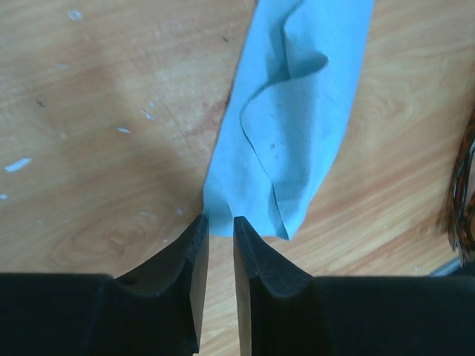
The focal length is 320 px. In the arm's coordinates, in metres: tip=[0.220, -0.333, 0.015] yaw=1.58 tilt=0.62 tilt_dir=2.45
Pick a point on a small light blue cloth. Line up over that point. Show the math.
Small light blue cloth: pixel (292, 96)
Spot straight below the gripper: (214, 215)
Offset right in the image ≈ 0.032 m
Offset up in the image ≈ 0.056 m
Image right, in the arm's axes = (cos(yaw), sin(yaw)) = (cos(1.58), sin(1.58)) = (-0.009, 1.000)
Image up, in the arm's axes = (-sin(yaw), cos(yaw)) = (-1.000, -0.009)
Move = offset right × image right + offset up × image up = 0.032 × (-0.009, 1.000) + 0.056 × (-1.000, -0.009) = (-0.056, 0.031) m
New position = tip + move = (0.220, -0.333) + (-0.056, 0.031) = (0.164, -0.302) m
Distance to move = √((-0.056)² + 0.031²) = 0.064 m
Lined up before moving (within 0.02 m)? 0.064 ≥ 0.02, so no
